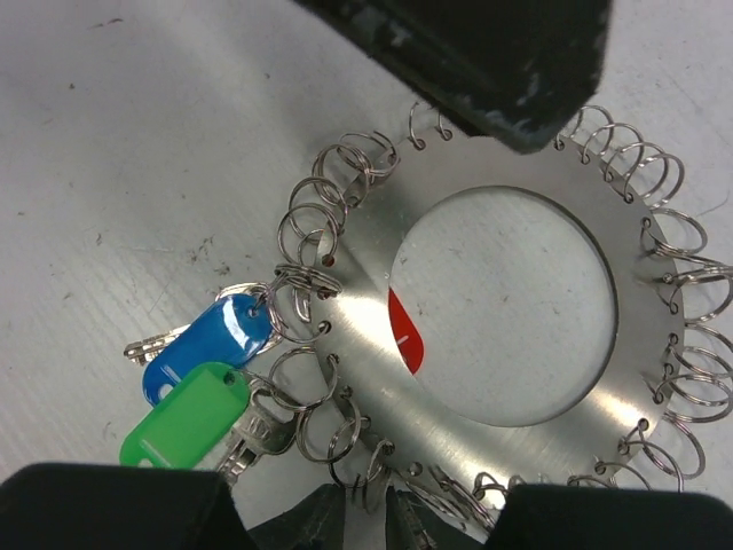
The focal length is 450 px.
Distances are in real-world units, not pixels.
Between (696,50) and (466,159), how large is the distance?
0.098 metres

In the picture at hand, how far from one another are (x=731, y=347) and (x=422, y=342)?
0.108 metres

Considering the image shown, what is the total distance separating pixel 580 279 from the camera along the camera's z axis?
15.5 centimetres

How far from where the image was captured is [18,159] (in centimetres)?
14.8

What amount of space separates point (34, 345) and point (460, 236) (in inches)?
5.68

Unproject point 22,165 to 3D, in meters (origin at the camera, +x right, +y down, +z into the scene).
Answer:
(-0.113, -0.036, 0.148)

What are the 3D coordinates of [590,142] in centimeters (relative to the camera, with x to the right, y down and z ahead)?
(8.0, -4.6, 15.8)

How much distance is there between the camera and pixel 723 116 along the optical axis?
16.2 cm

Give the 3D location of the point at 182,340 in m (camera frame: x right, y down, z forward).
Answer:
(-0.054, 0.020, 0.133)

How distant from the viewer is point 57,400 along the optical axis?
0.471 ft

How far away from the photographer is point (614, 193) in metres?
0.156

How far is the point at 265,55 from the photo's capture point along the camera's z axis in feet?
0.507

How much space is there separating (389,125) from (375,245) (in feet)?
0.139

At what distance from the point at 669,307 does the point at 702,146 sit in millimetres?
60

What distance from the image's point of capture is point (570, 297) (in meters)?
0.155

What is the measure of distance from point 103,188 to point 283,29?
82mm

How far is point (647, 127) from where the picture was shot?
6.31 inches

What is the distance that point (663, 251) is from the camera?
0.154 metres
